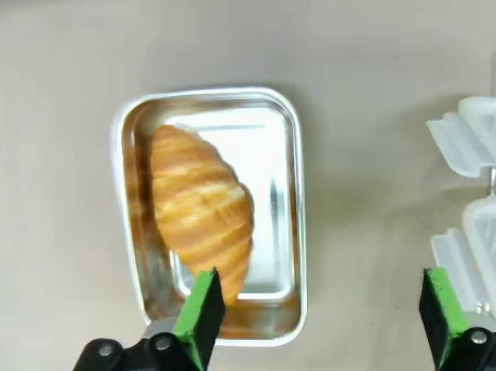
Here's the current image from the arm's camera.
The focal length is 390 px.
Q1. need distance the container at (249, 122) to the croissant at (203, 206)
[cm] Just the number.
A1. 7.4

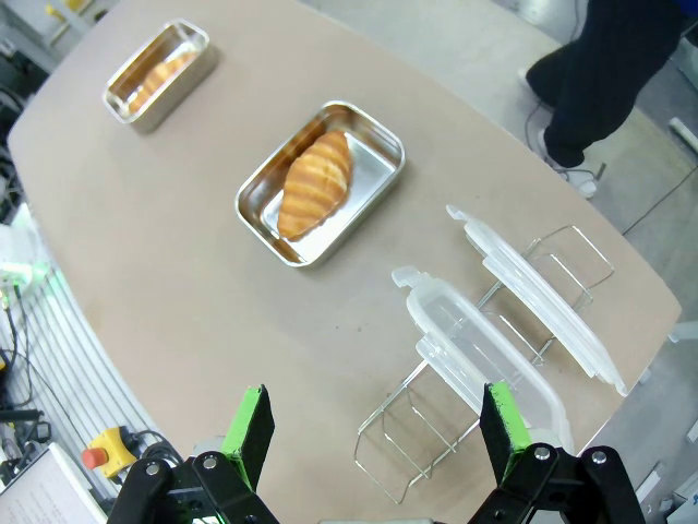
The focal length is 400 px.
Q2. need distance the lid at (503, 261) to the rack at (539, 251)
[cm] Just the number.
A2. 17.8

